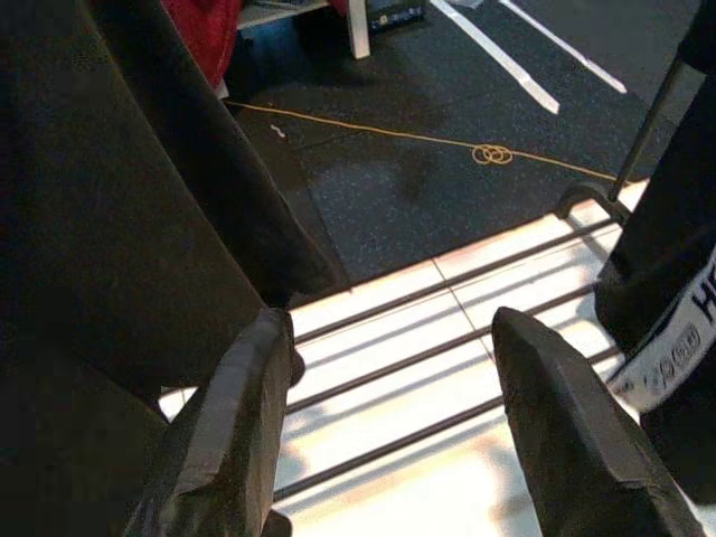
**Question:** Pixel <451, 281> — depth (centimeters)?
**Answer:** 91.9 centimeters

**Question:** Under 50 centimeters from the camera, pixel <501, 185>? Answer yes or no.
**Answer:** no

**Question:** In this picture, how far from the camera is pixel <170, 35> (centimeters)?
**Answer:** 22.7 centimeters

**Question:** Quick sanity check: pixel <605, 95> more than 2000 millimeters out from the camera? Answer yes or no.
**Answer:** no

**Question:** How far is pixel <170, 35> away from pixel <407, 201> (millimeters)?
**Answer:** 804 millimeters

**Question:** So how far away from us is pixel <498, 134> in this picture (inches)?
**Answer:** 43.5 inches

